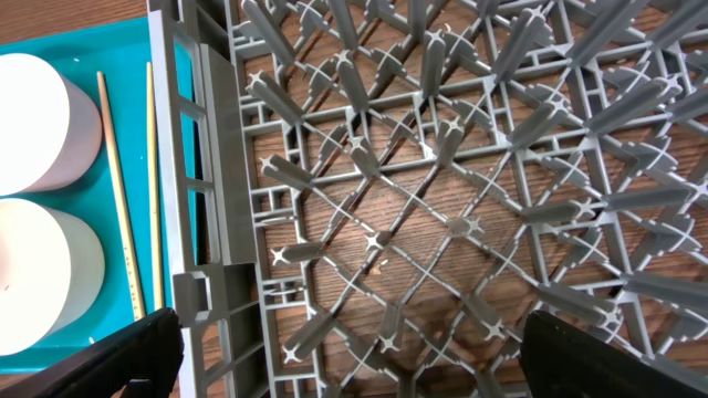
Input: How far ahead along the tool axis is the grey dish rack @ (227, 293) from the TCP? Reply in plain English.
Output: Ignoring sideways offset, the grey dish rack @ (227, 293) is ahead of the fingertips along the tool axis by 11.8cm.
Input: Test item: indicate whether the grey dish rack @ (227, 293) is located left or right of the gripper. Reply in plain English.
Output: Relative to my fingers, the grey dish rack @ (227, 293) is on my left.
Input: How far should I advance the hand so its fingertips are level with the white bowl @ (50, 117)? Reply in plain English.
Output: Only counting the approach direction, the white bowl @ (50, 117) is forward of the fingertip plane by 21.3cm.
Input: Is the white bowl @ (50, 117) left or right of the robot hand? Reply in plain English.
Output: The lateral correction needed for the white bowl @ (50, 117) is to the left.
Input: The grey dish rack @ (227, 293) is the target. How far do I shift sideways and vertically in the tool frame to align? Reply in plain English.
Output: The in-plane displacement from the gripper axis to the grey dish rack @ (227, 293) amounts to 8.3cm left and 8.6cm down.
